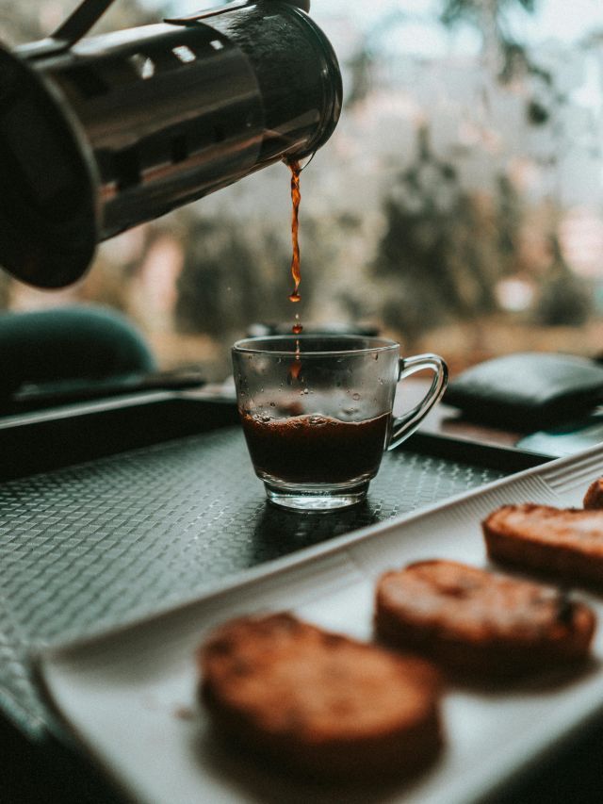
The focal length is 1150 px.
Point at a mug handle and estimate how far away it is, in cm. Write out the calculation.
Position in the image: (427, 401)
Opposite edges: (392, 449), (433, 354)
Size in pixels = √((433 − 392)² + (449 − 354)²) = 103 px
Actual size ≈ 5.1 cm
Depth = focal length × actual size ÷ size in pixels = 1150 × 5.1 ÷ 103 = 56.9 cm
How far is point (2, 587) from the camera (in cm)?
46.1
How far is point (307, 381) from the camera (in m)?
0.524
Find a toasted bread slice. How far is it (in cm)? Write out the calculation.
Position in the image: (320, 698)
Opposite edges: (198, 659), (439, 736)
Size in pixels = √((439 − 198)² + (736 − 659)²) = 253 px
Actual size ≈ 8.2 cm
Depth = focal length × actual size ÷ size in pixels = 1150 × 8.2 ÷ 253 = 37.3 cm
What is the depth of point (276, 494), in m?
0.545
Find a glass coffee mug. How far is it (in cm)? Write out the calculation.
Position in the image: (324, 414)
Opposite edges: (249, 450), (439, 357)
Size in pixels = √((439 − 249)² + (450 − 357)²) = 212 px
Actual size ≈ 9.8 cm
Depth = focal length × actual size ÷ size in pixels = 1150 × 9.8 ÷ 212 = 53.2 cm
